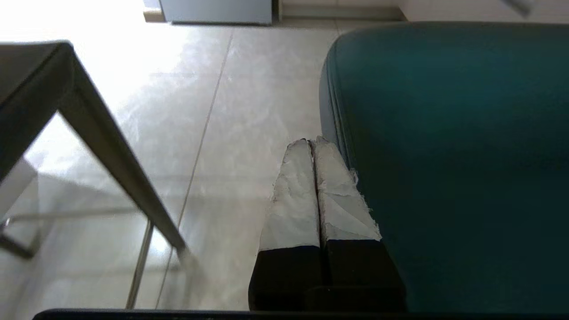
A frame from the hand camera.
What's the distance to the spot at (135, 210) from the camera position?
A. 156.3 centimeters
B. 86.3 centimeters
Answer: B
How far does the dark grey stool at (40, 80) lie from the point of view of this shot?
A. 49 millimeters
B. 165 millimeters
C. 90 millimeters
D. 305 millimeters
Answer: D
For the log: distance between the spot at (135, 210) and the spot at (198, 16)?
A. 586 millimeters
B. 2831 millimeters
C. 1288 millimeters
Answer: C
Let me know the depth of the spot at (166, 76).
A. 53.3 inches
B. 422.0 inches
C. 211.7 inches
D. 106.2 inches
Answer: A
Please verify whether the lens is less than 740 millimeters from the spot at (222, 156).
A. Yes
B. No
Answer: B
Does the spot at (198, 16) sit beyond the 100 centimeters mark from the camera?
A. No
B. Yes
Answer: B
